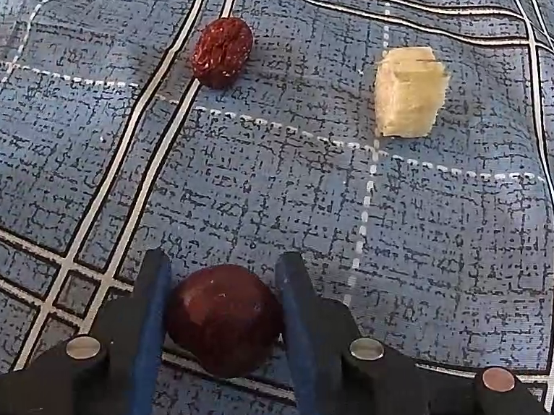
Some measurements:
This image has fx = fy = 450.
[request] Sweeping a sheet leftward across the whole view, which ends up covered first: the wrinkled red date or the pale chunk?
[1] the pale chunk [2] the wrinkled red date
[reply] [1]
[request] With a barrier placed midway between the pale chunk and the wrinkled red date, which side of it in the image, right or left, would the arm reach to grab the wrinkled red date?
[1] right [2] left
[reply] [2]
